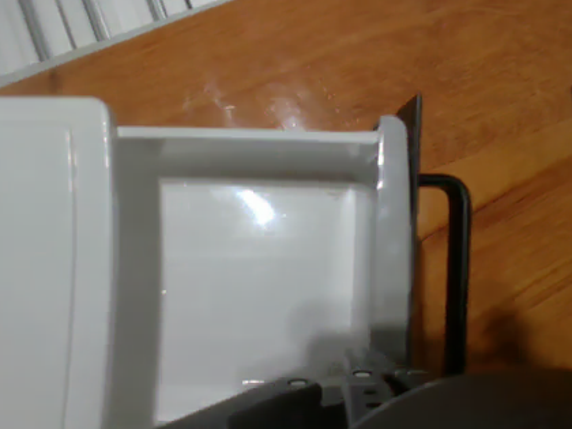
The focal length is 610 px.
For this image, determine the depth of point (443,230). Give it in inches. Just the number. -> 17.6
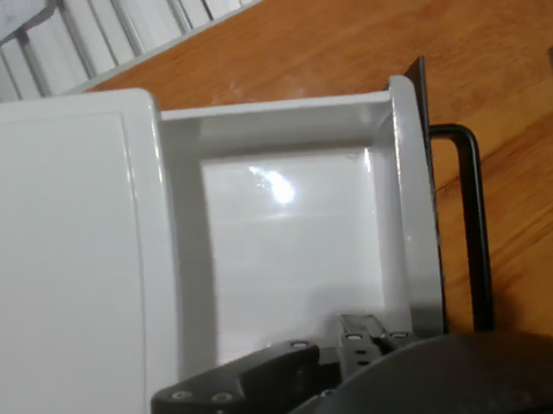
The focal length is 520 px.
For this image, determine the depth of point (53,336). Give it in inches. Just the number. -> 9.3
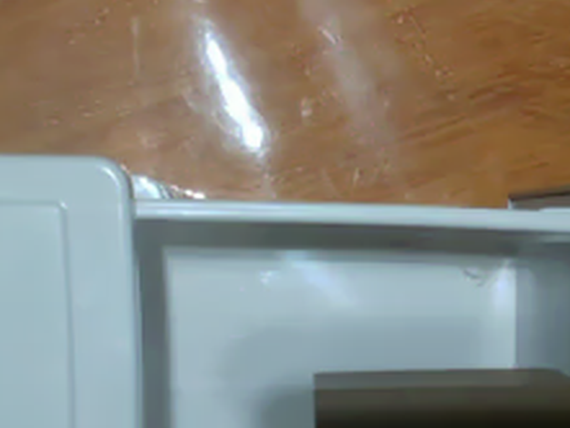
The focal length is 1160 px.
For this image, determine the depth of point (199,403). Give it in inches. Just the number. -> 13.7
